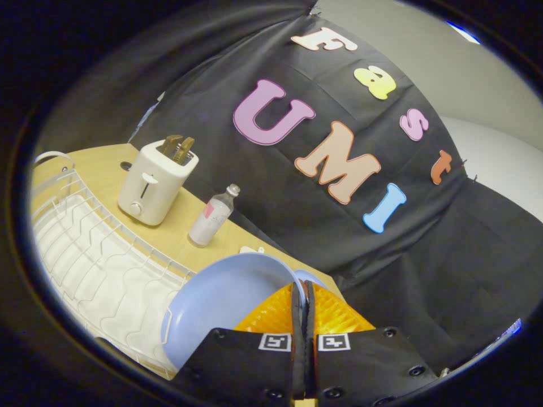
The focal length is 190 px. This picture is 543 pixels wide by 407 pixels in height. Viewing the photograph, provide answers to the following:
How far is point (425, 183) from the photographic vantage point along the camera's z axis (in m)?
0.856

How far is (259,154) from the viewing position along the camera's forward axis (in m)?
0.762

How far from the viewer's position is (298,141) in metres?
0.754

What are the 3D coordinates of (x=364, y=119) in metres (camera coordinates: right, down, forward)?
(0.429, -0.482, 0.732)

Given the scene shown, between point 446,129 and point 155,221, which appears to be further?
point 446,129

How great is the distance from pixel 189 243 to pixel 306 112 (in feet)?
2.401

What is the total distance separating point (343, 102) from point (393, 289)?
4.140 ft

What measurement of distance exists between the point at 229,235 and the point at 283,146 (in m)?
0.467

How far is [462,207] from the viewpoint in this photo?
0.777m

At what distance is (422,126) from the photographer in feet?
2.456

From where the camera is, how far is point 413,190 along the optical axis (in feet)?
2.815

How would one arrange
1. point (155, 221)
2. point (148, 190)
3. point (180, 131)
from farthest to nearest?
point (180, 131) > point (155, 221) > point (148, 190)

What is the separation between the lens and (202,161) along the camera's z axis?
752 mm

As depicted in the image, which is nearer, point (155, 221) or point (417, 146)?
point (155, 221)

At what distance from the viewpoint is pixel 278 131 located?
28.95 inches

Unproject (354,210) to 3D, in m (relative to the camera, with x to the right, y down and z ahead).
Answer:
(0.414, 0.035, 0.857)

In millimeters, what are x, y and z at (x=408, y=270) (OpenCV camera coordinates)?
(847, 490, 857)

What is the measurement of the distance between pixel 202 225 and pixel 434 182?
1318mm

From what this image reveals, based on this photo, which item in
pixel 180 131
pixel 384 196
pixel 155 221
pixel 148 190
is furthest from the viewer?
pixel 384 196

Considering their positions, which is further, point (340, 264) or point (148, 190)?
point (340, 264)

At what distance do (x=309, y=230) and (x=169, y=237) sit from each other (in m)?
0.641

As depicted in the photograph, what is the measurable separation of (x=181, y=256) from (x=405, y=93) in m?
1.375

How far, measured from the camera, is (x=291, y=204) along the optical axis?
835 millimetres
